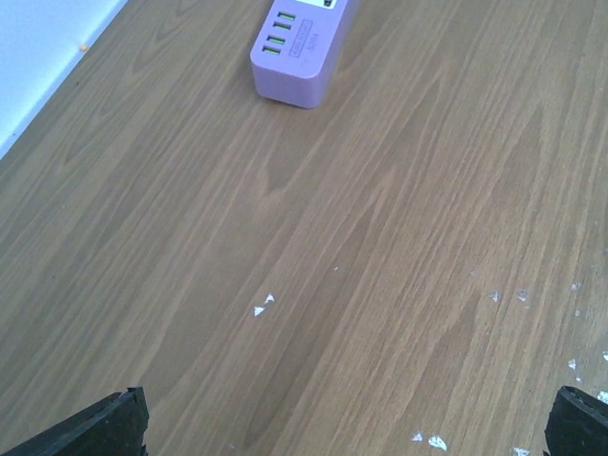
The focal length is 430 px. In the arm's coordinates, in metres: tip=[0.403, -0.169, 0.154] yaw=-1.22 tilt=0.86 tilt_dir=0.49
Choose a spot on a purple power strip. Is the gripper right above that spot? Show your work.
Purple power strip: pixel (304, 49)
Going straight down, the gripper lands at: (386, 432)
Offset right in the picture ≈ -0.042 m
Offset up in the picture ≈ 0.236 m
Picture right, in the arm's axes = (cos(yaw), sin(yaw)) = (cos(-1.22), sin(-1.22)) = (0.344, -0.939)
Picture up, in the arm's axes = (-sin(yaw), cos(yaw)) = (0.939, 0.344)
Move = offset right × picture right + offset up × picture up = -0.042 × (0.344, -0.939) + 0.236 × (0.939, 0.344) = (0.207, 0.121) m
Target = tip + move = (0.403, -0.169) + (0.207, 0.121) = (0.610, -0.048) m
Distance to move = √(0.207² + 0.121²) = 0.240 m
Lined up (within 0.02 m)? 0.240 ≥ 0.02, so no
